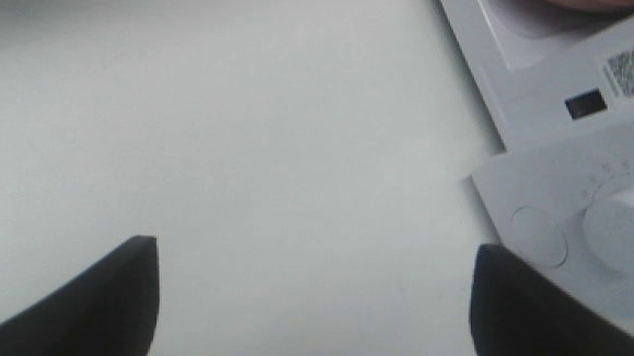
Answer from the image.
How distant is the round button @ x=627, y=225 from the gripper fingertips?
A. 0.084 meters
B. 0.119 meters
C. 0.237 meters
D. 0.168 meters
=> D
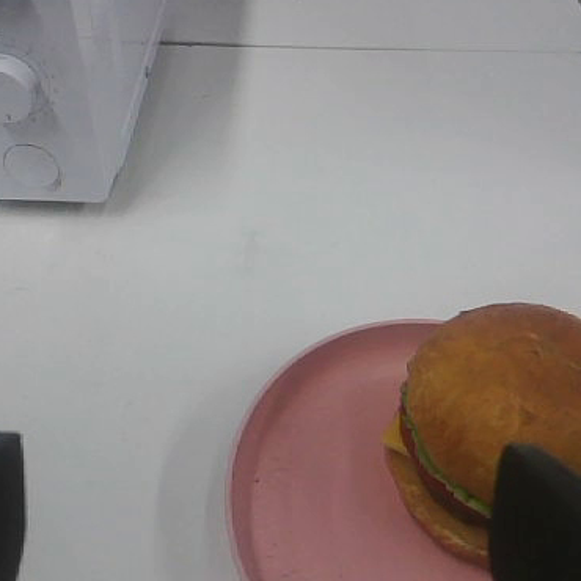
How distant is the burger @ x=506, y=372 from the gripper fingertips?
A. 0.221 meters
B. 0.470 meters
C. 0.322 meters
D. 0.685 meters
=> A
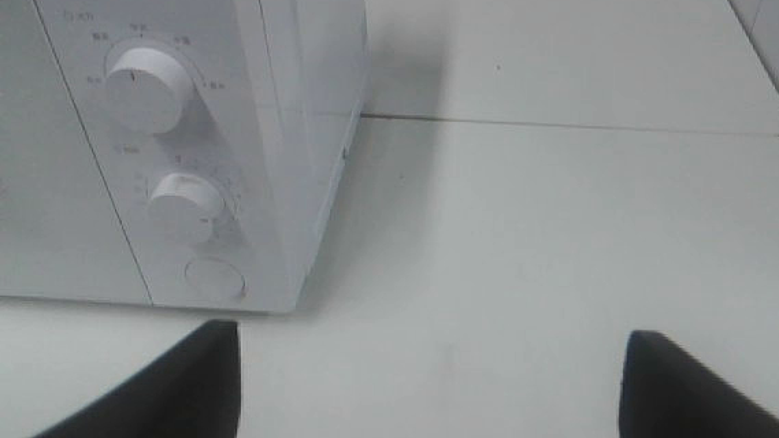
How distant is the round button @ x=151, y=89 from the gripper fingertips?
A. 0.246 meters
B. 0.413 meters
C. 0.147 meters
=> A
